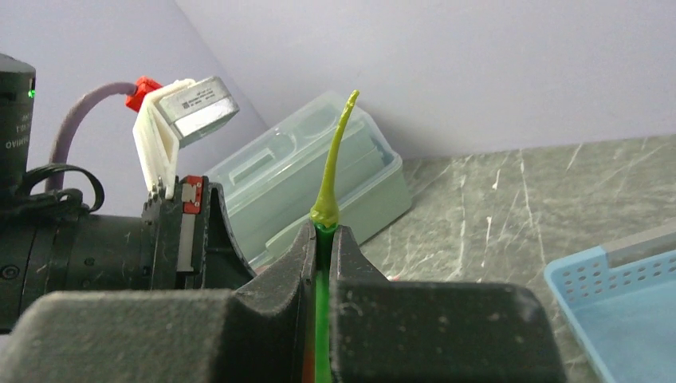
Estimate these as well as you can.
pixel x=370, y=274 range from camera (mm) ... 89
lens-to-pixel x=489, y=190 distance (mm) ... 587
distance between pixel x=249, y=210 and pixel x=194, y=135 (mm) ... 352
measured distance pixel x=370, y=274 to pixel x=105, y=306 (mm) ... 64
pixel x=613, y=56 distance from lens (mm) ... 471
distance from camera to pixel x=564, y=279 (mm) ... 367
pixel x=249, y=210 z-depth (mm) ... 528
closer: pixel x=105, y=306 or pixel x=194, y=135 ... pixel x=105, y=306
